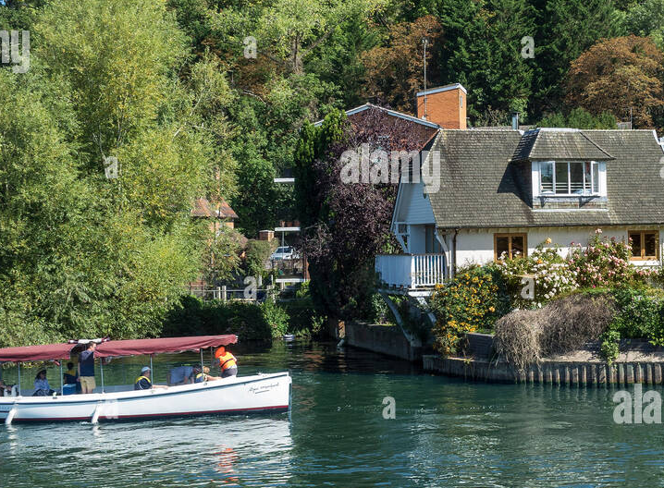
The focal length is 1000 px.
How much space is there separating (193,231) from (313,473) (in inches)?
1163

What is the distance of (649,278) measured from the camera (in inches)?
1490

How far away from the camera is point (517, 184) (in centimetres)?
4428

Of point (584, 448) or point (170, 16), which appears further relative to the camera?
point (170, 16)

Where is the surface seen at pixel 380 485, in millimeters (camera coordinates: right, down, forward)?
(1071, 5282, 22002)

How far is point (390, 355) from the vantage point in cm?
4555

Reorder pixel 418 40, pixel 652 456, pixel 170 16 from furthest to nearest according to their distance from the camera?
pixel 418 40
pixel 170 16
pixel 652 456

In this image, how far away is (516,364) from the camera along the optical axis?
35864mm

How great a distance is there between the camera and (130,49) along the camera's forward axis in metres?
49.3

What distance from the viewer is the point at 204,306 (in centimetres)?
5343

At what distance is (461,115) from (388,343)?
635 inches

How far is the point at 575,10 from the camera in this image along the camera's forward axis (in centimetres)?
7065

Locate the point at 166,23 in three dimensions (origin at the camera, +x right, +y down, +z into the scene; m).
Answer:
(-8.98, -12.03, 54.73)

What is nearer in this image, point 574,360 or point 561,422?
point 561,422

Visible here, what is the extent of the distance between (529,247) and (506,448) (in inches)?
748

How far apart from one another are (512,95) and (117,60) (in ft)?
102

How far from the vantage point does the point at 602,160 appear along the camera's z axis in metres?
43.4

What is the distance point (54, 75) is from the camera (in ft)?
162

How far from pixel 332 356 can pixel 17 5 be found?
1589 inches

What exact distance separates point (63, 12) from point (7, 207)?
11.3 meters

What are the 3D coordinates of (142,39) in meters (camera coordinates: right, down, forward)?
(-9.28, -10.09, 49.48)

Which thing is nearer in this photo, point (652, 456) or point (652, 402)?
point (652, 456)

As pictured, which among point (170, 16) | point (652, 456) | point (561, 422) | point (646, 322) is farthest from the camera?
point (170, 16)
